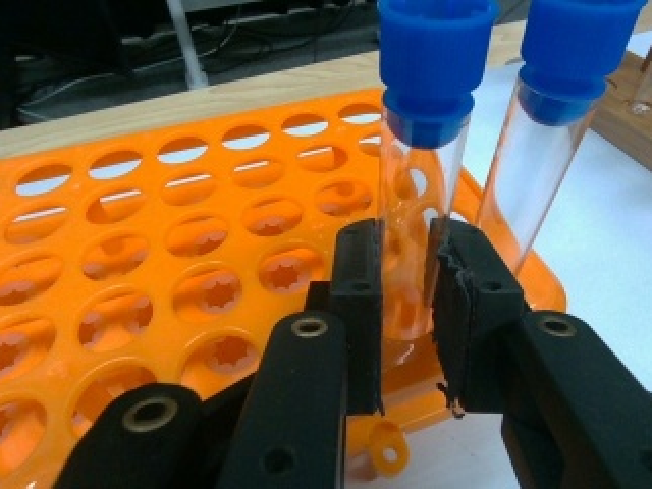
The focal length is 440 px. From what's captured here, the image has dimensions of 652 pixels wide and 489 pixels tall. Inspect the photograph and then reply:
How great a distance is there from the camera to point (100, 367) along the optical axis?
105mm

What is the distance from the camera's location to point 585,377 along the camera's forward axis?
0.056 m

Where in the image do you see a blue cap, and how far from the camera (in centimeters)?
[422, 123], 5.7 centimeters

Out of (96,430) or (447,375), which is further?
(447,375)

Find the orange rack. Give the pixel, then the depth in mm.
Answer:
[139, 233], 134 mm

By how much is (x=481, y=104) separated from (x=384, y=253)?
0.706 feet

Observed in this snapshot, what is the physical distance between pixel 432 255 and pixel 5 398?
0.097 metres

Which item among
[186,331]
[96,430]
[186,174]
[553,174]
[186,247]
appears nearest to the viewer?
[96,430]

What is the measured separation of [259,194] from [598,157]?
0.183 metres

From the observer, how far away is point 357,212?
135mm

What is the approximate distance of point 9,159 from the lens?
0.530 feet

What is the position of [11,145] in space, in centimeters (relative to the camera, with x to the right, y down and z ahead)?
(-19.7, -6.2, 29.5)

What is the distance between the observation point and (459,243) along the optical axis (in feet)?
0.272

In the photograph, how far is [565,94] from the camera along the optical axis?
0.200 ft

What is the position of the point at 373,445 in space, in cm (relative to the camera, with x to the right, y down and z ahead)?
(1.3, 5.3, 11.5)

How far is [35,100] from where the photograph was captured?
1584mm

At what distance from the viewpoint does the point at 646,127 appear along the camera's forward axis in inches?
8.27

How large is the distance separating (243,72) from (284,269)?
1665 mm

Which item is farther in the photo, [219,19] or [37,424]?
[219,19]
